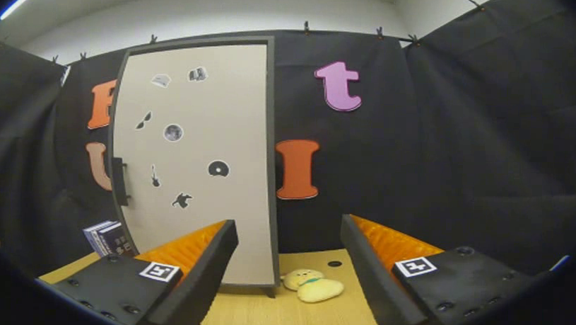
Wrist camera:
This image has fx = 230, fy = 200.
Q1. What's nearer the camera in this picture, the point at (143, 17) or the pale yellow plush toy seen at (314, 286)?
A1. The pale yellow plush toy seen at (314, 286).

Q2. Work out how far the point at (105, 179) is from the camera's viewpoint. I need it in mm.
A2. Approximately 869 millimeters.

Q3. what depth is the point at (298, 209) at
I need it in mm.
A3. Approximately 912 millimeters.

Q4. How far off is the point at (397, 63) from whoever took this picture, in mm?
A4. Approximately 907 millimeters.

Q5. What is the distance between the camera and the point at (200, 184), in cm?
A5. Approximately 41.6 centimeters.

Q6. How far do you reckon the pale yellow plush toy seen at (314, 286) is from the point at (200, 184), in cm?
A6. Approximately 45.7 centimeters.

